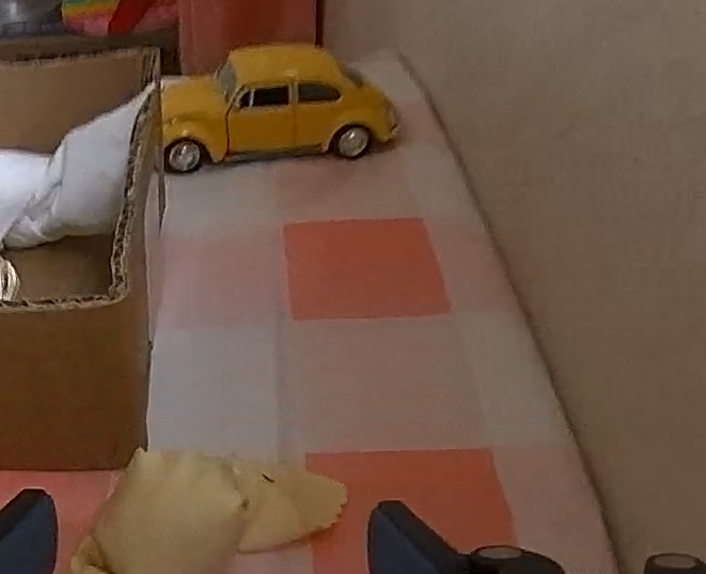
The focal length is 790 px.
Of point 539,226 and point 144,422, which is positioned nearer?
point 144,422

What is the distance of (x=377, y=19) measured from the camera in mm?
537

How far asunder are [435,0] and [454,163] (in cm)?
9.6

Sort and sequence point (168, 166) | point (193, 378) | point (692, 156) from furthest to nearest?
point (168, 166) → point (193, 378) → point (692, 156)

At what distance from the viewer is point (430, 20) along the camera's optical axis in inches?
15.78

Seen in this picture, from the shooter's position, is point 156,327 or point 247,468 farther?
point 156,327

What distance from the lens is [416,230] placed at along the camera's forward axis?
1.023 ft

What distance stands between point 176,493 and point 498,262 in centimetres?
17.1

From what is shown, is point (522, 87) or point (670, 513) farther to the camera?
point (522, 87)

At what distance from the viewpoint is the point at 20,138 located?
27.6 centimetres

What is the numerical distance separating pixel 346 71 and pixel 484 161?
75 mm

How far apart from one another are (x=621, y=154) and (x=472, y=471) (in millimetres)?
99

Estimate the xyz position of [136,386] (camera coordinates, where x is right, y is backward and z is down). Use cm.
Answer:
(-5.5, -19.7, 2.5)

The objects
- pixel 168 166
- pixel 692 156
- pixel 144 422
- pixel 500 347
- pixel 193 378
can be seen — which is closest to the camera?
pixel 692 156

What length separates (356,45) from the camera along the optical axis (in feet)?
2.024

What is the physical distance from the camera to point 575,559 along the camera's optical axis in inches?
7.96

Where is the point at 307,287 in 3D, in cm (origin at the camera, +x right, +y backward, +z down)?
(-1.6, -28.1, 0.0)

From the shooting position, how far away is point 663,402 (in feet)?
0.630

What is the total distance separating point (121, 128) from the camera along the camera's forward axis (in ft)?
0.787

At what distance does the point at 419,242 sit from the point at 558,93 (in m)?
0.083

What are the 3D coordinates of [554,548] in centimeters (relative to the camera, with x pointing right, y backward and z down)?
(5.7, -20.4, 6.9)

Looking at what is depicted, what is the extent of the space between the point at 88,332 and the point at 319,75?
0.197 m

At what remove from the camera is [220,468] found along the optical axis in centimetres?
17.8
